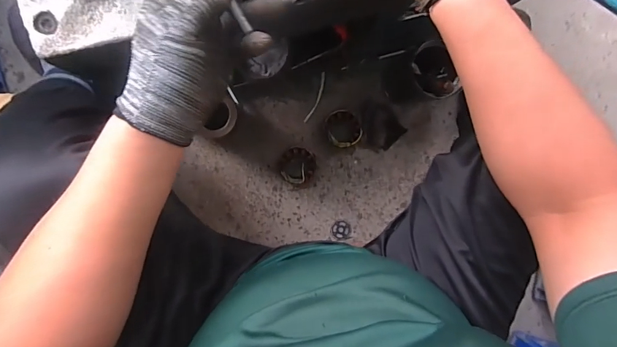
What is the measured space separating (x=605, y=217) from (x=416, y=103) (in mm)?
614

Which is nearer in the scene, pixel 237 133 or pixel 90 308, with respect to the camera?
pixel 90 308

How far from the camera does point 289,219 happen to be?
85.1 cm

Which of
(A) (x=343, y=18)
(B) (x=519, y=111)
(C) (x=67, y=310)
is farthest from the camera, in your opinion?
(A) (x=343, y=18)

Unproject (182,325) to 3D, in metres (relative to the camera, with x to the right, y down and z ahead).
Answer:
(-0.146, 0.177, 0.418)

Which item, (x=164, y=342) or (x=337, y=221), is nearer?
(x=164, y=342)

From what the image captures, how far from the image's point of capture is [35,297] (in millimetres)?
280

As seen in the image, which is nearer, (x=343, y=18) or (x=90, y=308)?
(x=90, y=308)

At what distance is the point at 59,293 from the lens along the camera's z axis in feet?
0.941

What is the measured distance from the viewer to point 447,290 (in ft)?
1.469

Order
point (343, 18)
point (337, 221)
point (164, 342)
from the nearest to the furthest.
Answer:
point (164, 342) → point (343, 18) → point (337, 221)

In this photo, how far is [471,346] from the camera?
0.953ft

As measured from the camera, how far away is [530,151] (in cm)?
33.1

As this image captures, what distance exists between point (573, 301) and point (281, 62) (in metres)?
0.641

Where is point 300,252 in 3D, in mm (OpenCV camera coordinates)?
(-11, 101, 463)

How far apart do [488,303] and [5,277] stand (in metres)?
0.486

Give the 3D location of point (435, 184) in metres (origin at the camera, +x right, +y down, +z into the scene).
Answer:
(0.168, 0.015, 0.478)

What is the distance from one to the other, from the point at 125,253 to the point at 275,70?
1.796ft

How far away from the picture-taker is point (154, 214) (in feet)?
1.103

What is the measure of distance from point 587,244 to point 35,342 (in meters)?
0.455

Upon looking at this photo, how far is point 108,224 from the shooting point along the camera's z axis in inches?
11.94

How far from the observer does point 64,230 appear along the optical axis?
0.962 feet

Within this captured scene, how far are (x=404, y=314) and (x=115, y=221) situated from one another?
0.929 ft
